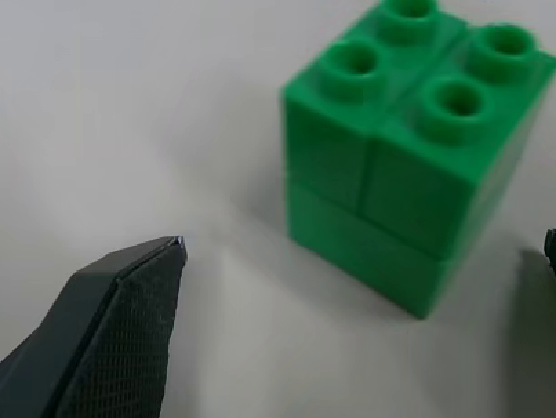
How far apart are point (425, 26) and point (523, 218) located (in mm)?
45

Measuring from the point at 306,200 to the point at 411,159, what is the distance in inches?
0.98

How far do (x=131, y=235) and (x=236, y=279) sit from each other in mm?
23

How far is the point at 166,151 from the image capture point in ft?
0.39

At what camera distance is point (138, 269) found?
3.22 inches

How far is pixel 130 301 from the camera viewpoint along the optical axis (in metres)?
0.08

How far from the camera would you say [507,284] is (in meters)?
0.10

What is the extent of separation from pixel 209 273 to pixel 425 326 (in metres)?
0.04

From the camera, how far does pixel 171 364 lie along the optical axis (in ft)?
0.30

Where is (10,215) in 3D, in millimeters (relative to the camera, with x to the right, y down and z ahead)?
(-52, 1, 111)

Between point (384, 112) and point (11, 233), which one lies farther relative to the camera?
point (11, 233)

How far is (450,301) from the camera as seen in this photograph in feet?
0.32

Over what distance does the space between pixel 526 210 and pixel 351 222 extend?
0.135ft

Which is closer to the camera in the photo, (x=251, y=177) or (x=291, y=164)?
(x=291, y=164)

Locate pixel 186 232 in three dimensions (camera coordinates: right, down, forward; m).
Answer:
(-0.017, 0.004, 0.107)

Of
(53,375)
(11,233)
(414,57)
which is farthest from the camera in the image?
(11,233)

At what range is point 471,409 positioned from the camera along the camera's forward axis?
84mm

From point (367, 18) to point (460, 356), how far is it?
58 millimetres

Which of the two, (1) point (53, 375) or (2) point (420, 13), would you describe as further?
(2) point (420, 13)

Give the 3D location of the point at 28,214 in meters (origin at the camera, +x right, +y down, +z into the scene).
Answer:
(-0.049, 0.001, 0.111)

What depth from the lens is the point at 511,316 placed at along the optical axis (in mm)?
94

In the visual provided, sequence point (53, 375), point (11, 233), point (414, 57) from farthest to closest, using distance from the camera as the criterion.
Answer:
point (11, 233) → point (414, 57) → point (53, 375)

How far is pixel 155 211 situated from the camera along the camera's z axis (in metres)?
0.11
